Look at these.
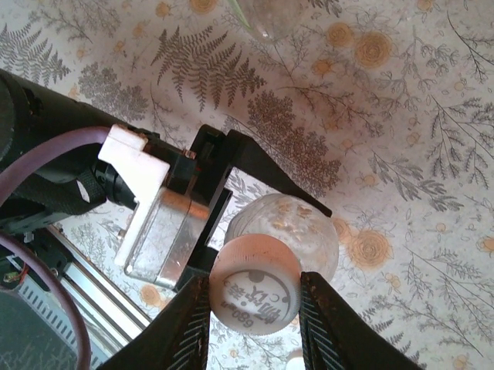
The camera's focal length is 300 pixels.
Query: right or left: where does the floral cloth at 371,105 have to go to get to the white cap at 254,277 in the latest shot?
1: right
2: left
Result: 2
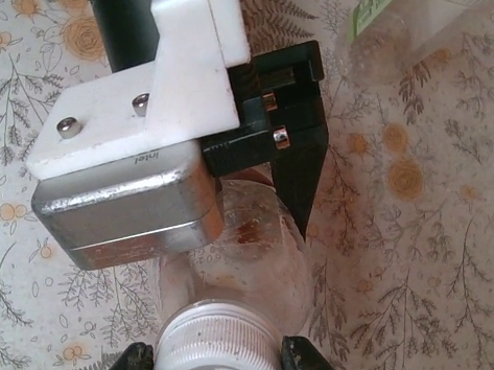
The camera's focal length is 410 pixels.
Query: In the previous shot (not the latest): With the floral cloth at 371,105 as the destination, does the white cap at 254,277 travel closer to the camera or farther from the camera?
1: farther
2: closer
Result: 1
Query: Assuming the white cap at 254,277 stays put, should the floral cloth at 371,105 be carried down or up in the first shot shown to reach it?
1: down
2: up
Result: 1
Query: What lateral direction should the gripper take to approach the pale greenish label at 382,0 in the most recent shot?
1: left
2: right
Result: 2
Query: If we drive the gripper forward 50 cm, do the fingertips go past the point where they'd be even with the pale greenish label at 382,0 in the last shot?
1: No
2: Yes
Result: 2
